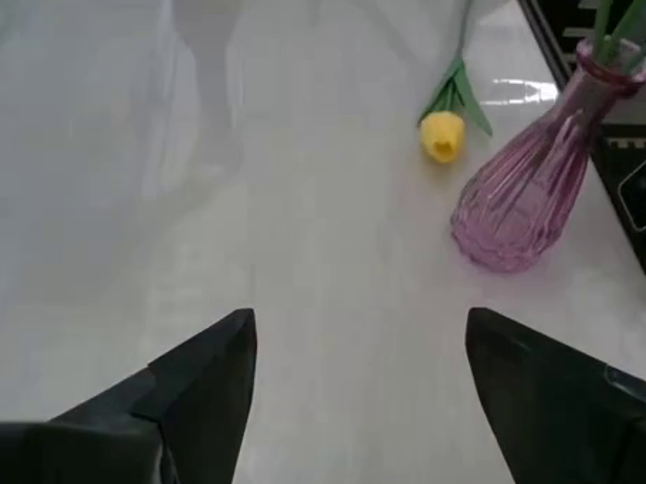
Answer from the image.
<question>Please determine whether the yellow tulip near (442, 136) is closer to the camera than the surface at (537, 166). Yes or no?</question>
<answer>no</answer>
<question>Please estimate how far the yellow tulip near (442, 136) lies from the surface at (7, 271). Roughly is fine.</question>
<answer>It comes to 311 millimeters.</answer>
<question>what is distance of the surface at (48, 294) to the camera
Roughly is fine.</question>
<answer>About 285 millimeters from the camera.</answer>
<question>Camera-to-surface at (7, 271) range? Roughly is fine.</question>
<answer>Around 290 millimeters.</answer>
<question>Estimate depth: the surface at (85, 239). Roughly is fine.</question>
<answer>308 millimeters or so.</answer>
<question>Compare the depth of the surface at (261, 61) and the surface at (50, 391); which is closer to the camera?</question>
<answer>Pretty sure it's the surface at (50, 391).</answer>
<question>From where this photo was taken, how far away is the surface at (361, 371)? Roughly is fine.</question>
<answer>The depth is 278 millimeters.</answer>
